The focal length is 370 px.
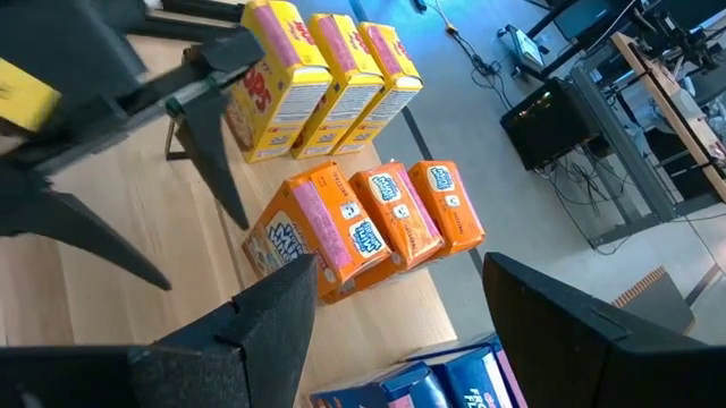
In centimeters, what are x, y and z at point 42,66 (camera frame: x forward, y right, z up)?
(12.2, -11.0, 4.6)

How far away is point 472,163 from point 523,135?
2.113 feet

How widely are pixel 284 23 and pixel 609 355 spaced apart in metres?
0.281

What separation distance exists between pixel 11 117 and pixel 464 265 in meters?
1.914

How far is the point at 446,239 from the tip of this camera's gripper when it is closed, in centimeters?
16.8

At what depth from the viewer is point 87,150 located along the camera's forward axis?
0.587 ft

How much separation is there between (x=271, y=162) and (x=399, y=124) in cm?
187.4

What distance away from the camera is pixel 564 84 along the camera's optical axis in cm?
253.0

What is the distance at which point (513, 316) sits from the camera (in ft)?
0.287

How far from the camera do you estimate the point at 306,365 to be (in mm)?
295

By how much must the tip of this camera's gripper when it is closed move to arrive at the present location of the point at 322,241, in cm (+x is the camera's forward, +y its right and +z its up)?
(10.5, -3.8, -0.4)

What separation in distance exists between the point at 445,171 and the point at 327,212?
0.380 feet

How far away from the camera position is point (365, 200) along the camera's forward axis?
9.88 inches

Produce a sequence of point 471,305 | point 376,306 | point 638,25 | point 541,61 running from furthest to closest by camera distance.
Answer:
point 541,61, point 638,25, point 471,305, point 376,306

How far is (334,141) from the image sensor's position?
1.233ft

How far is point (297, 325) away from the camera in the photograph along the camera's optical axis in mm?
85

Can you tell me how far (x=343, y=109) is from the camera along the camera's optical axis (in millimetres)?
321

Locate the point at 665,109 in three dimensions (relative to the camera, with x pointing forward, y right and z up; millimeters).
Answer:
(2225, 1803, 576)

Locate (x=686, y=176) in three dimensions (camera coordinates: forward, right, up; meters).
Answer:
(2.289, 1.991, 0.172)

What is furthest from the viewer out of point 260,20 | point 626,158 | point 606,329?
point 626,158

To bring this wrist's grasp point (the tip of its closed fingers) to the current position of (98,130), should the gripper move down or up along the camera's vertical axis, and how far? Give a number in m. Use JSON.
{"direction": "up", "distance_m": 0.052}

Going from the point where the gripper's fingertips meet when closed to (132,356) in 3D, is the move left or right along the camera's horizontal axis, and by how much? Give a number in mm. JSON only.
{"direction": "left", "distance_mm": 34}

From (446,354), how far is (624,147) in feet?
9.048

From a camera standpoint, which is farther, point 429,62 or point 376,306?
point 429,62

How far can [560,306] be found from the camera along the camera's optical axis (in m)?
0.070

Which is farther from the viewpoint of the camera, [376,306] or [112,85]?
[376,306]

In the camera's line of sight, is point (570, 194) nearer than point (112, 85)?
No
